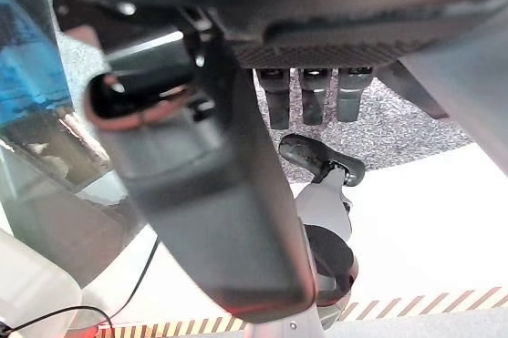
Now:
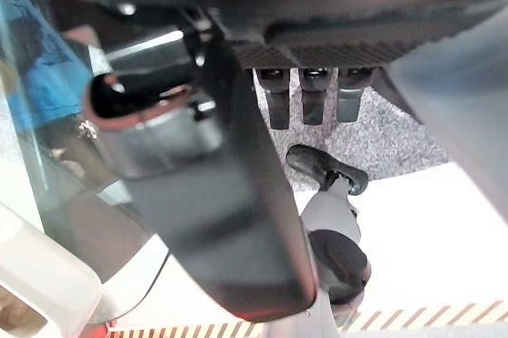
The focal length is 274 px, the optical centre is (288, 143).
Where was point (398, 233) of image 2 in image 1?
[395, 223]
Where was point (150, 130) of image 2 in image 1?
moved
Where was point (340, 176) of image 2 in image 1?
[336, 166]
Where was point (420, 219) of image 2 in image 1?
[418, 208]
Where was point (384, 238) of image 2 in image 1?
[381, 228]
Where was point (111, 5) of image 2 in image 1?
on the gripper
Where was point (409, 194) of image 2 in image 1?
[407, 183]
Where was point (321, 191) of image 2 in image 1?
[314, 183]
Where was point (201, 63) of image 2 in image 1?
on the gripper
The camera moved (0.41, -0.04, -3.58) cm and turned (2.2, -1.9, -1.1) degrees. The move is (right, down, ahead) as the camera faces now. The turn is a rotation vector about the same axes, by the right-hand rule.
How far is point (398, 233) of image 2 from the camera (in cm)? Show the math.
Same point in image 1: (395, 223)
Lens distortion: small
Corrected for the turn = (395, 223) rotated by (-2.2, 1.9, 1.1) degrees = (405, 238)
Shift in x = 405 - 398 = 7 px, too small to triangulate
Estimated depth ~ 71.7 cm
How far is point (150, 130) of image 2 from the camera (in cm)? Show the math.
Same point in image 1: it moved, so can't triangulate
Estimated depth ~ 5.8 cm
